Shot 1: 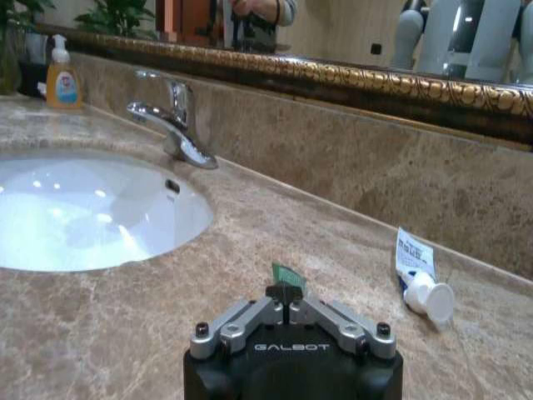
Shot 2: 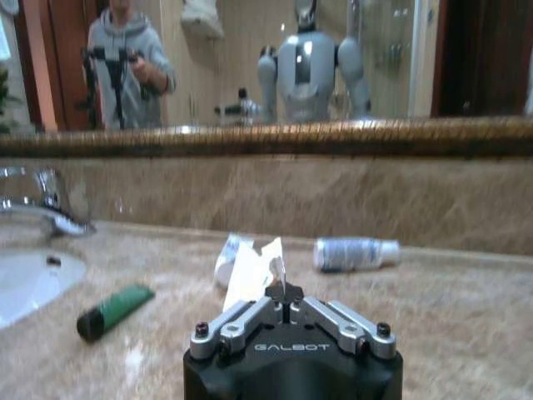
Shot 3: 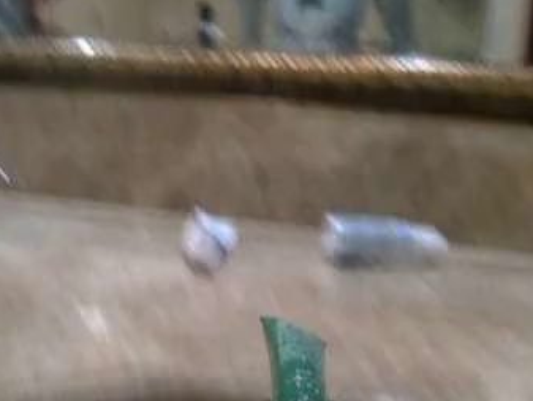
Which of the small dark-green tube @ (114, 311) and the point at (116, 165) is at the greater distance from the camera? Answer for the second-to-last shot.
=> The point at (116, 165), it's more distant.
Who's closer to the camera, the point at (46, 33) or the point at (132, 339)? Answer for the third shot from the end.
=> The point at (132, 339) is closer to the camera.
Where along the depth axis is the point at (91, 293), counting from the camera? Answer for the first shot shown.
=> That's 23.4 centimetres.
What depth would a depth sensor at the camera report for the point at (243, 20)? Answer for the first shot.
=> Roughly 118.1 centimetres.
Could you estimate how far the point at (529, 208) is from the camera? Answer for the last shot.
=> About 64.6 centimetres from the camera.
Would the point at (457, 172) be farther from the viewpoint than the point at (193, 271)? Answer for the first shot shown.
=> Yes.
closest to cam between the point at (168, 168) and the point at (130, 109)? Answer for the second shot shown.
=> The point at (168, 168) is nearer.
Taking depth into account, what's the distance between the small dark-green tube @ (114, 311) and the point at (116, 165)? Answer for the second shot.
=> 41.6 centimetres or so.
